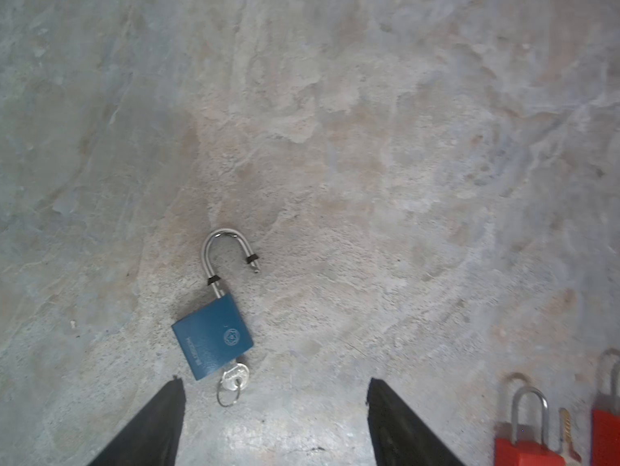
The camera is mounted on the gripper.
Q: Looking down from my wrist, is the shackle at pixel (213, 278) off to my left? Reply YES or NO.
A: YES
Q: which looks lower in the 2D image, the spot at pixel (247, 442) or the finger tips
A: the spot at pixel (247, 442)
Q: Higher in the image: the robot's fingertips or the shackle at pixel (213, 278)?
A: the shackle at pixel (213, 278)
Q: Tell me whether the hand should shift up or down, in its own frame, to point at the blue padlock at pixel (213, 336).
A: down
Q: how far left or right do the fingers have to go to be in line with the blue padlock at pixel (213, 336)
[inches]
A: left by 1.5
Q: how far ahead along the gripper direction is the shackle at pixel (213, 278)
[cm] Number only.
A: 9.9
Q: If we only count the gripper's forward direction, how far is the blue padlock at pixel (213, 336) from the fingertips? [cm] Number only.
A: 7.5
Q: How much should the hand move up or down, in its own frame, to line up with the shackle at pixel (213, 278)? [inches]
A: down by 0.9
